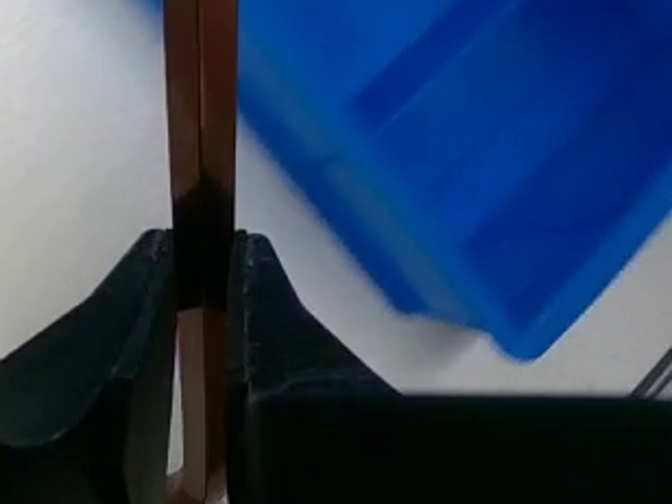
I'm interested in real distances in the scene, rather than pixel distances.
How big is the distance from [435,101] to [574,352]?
137mm

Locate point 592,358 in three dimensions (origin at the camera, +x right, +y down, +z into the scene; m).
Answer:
(0.119, 0.049, 0.424)

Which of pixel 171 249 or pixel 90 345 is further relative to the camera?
pixel 171 249

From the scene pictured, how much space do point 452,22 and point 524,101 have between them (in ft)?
0.205

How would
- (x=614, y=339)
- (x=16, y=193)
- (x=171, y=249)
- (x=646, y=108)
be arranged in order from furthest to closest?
(x=614, y=339) > (x=646, y=108) > (x=16, y=193) > (x=171, y=249)

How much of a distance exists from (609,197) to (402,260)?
8.5 cm

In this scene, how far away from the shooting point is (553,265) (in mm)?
330

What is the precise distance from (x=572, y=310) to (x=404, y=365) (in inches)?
3.59

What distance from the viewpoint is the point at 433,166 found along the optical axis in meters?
0.379

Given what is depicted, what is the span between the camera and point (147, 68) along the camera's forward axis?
1.067 feet

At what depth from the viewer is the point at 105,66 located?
0.318 m

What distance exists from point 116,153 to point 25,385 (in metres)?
0.253

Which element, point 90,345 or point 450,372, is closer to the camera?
point 90,345

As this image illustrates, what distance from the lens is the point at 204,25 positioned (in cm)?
10.8

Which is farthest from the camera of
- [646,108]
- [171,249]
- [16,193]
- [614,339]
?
[614,339]

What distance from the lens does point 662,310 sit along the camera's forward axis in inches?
17.36

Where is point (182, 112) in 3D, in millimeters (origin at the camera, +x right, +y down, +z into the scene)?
(-22, -20, 118)

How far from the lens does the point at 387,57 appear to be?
0.365 metres

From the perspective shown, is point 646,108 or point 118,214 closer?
point 118,214

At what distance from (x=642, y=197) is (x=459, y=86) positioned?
0.096m

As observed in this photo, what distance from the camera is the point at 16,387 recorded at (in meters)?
0.080

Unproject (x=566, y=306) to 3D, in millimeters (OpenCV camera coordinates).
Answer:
(79, 18, 313)

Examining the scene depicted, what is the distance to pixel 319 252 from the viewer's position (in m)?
0.362
